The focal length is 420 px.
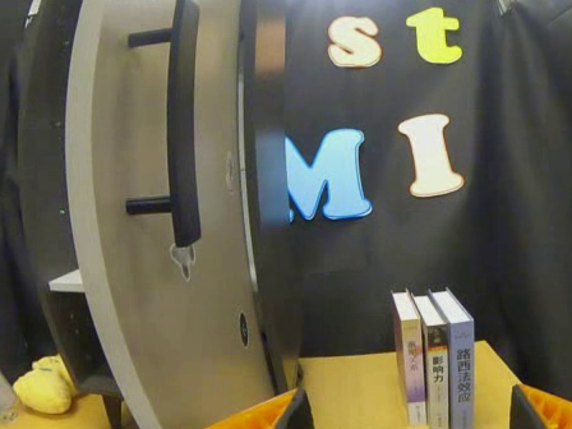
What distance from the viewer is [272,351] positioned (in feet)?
1.750

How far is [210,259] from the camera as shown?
36.4cm

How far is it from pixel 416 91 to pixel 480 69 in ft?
0.831

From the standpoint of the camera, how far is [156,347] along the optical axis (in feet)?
0.706

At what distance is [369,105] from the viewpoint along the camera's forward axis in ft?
3.828

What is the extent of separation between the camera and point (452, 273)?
106.9 centimetres

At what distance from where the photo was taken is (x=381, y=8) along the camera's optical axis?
1.234 m

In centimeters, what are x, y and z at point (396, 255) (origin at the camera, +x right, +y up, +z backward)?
(30.3, -13.2, -109.4)

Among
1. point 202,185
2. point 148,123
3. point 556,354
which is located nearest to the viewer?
point 148,123

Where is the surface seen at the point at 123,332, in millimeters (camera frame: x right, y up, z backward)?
(-83, -63, -181)

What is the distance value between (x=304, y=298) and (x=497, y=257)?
57.2 centimetres

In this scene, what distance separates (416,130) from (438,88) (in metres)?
0.187

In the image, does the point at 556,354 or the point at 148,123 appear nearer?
the point at 148,123

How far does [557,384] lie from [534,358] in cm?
11.8

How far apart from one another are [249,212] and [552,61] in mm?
977

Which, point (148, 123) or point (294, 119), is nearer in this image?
point (148, 123)

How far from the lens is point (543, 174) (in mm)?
962

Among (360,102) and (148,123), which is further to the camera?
(360,102)

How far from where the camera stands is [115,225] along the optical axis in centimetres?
19.3

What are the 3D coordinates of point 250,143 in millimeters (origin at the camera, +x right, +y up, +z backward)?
(-47, 99, -506)

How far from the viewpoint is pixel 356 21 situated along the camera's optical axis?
1229mm

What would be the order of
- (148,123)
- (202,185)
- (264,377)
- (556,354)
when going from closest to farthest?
(148,123), (202,185), (264,377), (556,354)

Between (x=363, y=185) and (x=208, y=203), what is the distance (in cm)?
81.2
